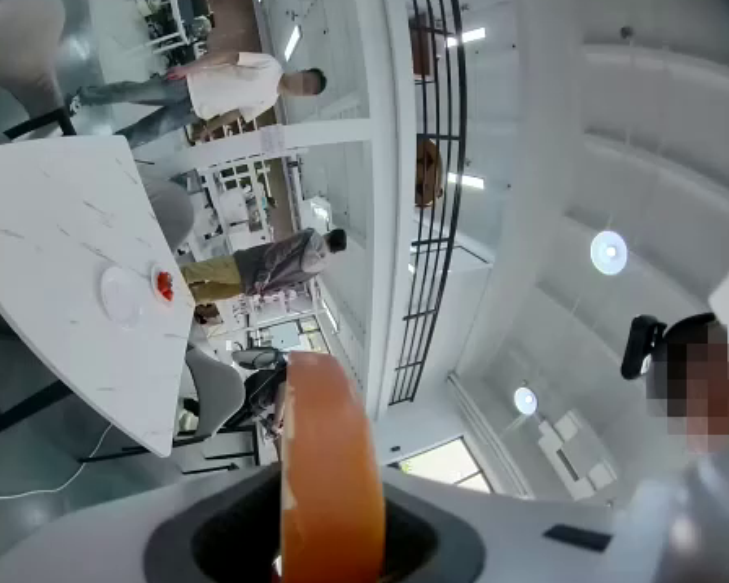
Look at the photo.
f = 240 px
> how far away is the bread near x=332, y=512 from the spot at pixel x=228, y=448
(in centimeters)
The actual distance between the spot at pixel x=228, y=448 and the bread near x=332, y=512 is close to 272.9 centimeters.
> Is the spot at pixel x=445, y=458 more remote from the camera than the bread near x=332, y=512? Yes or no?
yes
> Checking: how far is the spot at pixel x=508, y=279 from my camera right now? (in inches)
The spot at pixel x=508, y=279 appears at a camera distance of 164.1 inches.
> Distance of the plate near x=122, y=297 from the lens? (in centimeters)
The distance from the camera to the plate near x=122, y=297 is 38.9 centimeters.
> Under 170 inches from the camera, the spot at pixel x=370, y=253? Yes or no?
yes
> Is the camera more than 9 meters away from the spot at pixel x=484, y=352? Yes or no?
no
